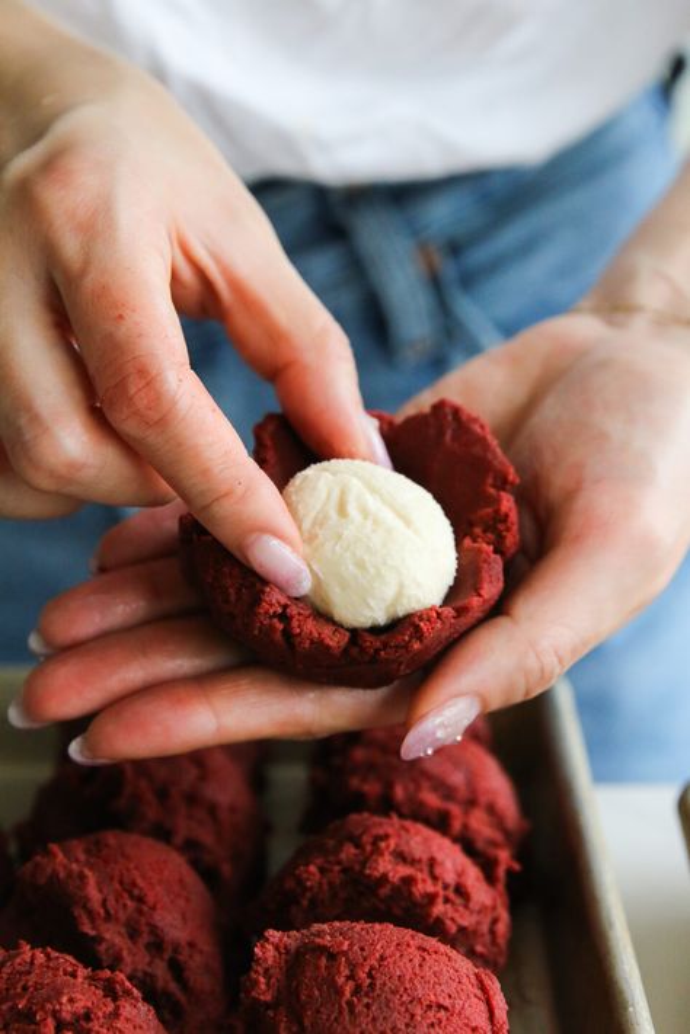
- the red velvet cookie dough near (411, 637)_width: 0.074 m
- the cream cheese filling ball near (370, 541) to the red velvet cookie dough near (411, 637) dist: 0.027 m
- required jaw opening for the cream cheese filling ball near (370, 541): 0.042 m
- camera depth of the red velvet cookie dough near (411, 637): 0.403 m
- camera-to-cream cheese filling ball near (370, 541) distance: 0.417 m
